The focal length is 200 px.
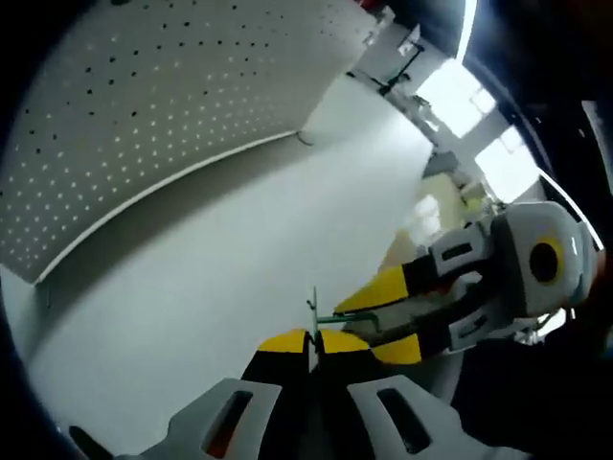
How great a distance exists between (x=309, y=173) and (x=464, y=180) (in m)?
5.63

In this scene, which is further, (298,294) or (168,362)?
(298,294)

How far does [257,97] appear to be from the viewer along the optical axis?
281 millimetres

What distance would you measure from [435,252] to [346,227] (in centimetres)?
30.7

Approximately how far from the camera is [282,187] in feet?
1.27

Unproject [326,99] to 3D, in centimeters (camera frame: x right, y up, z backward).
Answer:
(7.3, 59.0, -74.8)

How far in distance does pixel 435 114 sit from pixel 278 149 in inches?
204.84

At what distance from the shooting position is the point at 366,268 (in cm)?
39.1

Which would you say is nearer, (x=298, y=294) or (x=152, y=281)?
(x=152, y=281)

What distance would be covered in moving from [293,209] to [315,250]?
87mm

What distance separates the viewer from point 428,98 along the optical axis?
344.4 cm

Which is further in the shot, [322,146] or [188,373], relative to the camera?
[322,146]

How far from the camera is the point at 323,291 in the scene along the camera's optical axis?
12.77 inches

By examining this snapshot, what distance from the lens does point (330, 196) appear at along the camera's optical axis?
438 millimetres

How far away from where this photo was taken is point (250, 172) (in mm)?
369

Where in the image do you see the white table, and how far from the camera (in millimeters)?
(192, 287), 234 millimeters

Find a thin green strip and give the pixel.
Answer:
(314,315)

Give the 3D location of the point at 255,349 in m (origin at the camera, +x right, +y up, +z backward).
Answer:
(-0.072, -0.153, -0.236)

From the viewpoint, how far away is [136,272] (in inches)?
7.90
